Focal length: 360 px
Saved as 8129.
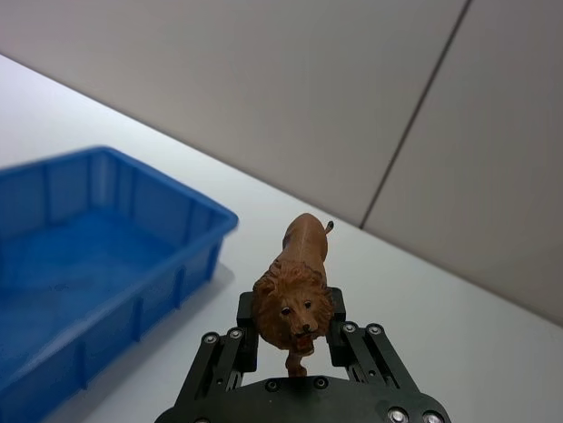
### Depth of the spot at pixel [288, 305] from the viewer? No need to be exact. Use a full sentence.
In camera coordinates, the spot at pixel [288, 305] has a depth of 141 mm.

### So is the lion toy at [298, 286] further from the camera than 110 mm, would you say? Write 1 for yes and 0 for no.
1

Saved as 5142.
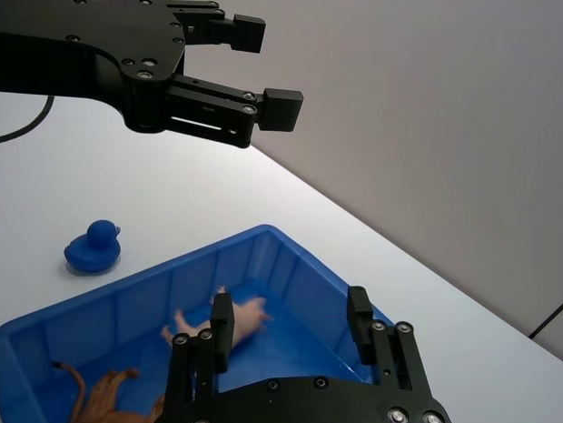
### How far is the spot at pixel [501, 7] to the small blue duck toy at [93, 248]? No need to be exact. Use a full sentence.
distance from the spot at pixel [501, 7] to the small blue duck toy at [93, 248] is roughly 491 mm

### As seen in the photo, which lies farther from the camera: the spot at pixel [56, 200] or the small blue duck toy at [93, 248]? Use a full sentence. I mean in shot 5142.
Between the spot at pixel [56, 200] and the small blue duck toy at [93, 248], the one lying at greater depth is the spot at pixel [56, 200].

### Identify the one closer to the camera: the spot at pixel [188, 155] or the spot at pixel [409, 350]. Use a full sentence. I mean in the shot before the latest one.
Measured from the camera, the closer of the spot at pixel [188, 155] and the spot at pixel [409, 350] is the spot at pixel [409, 350].

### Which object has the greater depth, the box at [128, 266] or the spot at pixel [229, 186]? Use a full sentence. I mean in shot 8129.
Of the pair the box at [128, 266] and the spot at pixel [229, 186], the one farther out is the spot at pixel [229, 186].

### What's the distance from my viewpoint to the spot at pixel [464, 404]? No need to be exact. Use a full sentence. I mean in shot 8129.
From where the picture was taken, the spot at pixel [464, 404] is about 313 mm away.

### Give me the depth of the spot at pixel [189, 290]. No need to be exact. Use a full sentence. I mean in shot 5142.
The camera's distance to the spot at pixel [189, 290] comes out to 320 mm.

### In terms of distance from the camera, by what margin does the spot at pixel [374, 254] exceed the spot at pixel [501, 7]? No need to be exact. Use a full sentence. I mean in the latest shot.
The spot at pixel [374, 254] sits deeper in the scene than the spot at pixel [501, 7], by 113 mm.

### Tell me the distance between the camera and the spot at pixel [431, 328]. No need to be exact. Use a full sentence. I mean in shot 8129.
The estimated depth of the spot at pixel [431, 328] from the camera is 388 mm.

